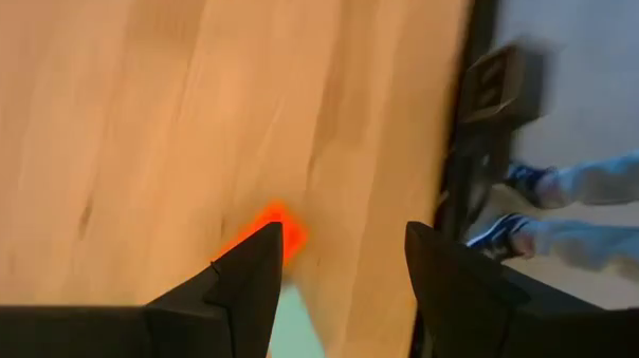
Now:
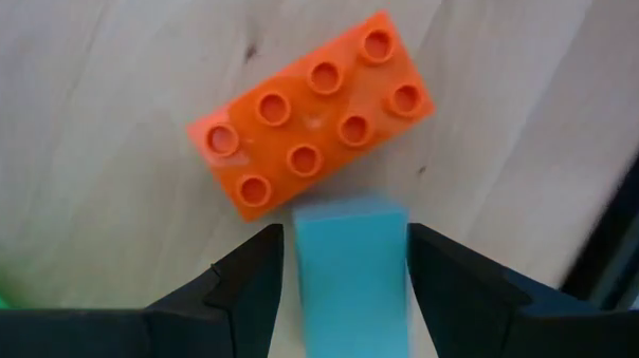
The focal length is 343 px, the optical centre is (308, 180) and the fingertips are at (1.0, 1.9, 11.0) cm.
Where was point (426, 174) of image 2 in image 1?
[320, 267]
